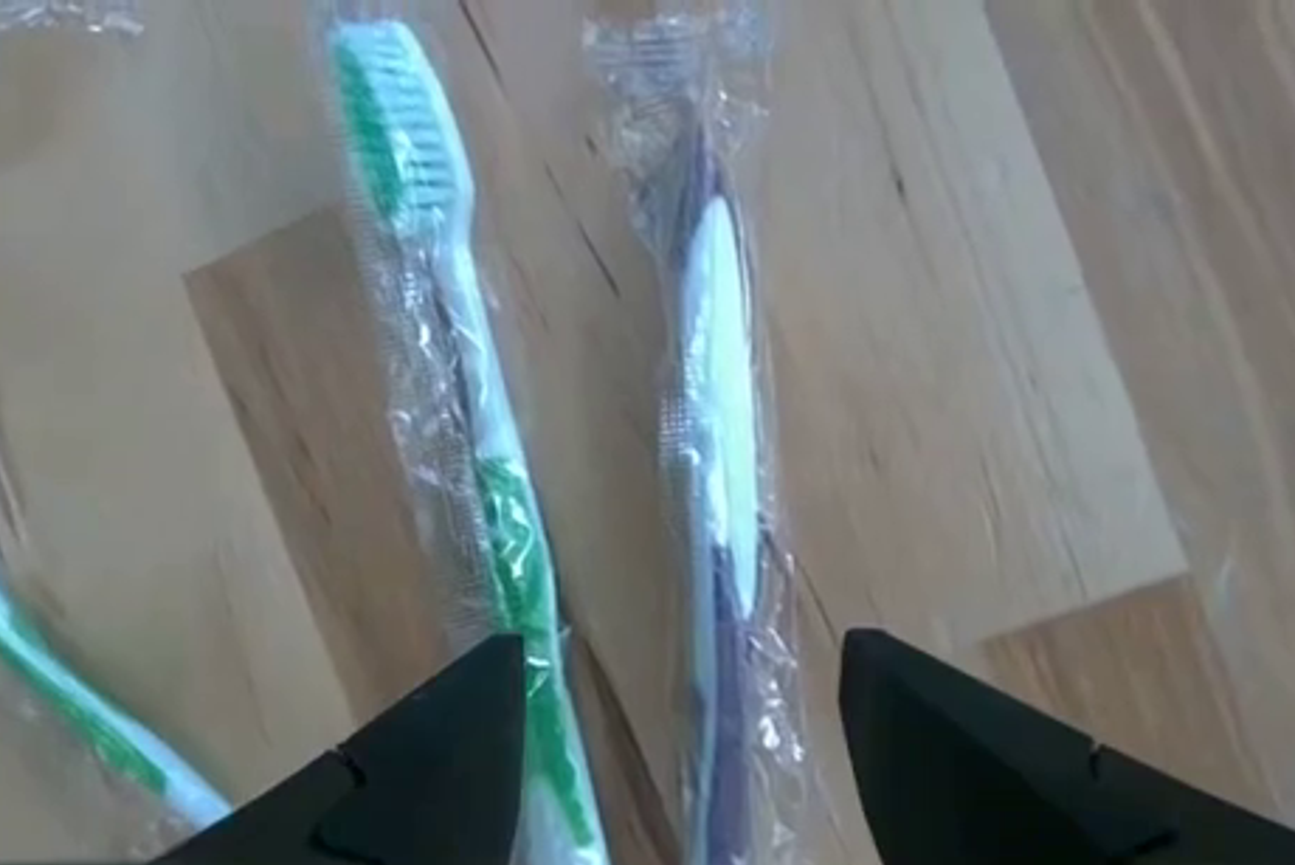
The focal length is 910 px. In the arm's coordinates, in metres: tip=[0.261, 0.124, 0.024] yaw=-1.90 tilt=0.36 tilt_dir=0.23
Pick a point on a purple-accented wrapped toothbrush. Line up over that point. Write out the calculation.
Purple-accented wrapped toothbrush: pixel (713, 564)
Spot straight below the gripper: (719, 620)
Offset right in the picture ~ -0.001 m
Offset up in the picture ~ 0.009 m
Picture right, in the arm's axes = (cos(yaw), sin(yaw)) = (cos(-1.90), sin(-1.90)) = (-0.323, -0.946)
Picture up, in the arm's axes = (-sin(yaw), cos(yaw)) = (0.946, -0.323)
Move = offset right * picture right + offset up * picture up = -0.001 * (-0.323, -0.946) + 0.009 * (0.946, -0.323) = (0.009, -0.002) m
New position = tip + move = (0.261, 0.124) + (0.009, -0.002) = (0.270, 0.122) m
Length of the move = sqrt(0.009**2 + (-0.002)**2) = 0.009 m
Already lined up (within 0.02 m)? 0.009 < 0.02, so yes
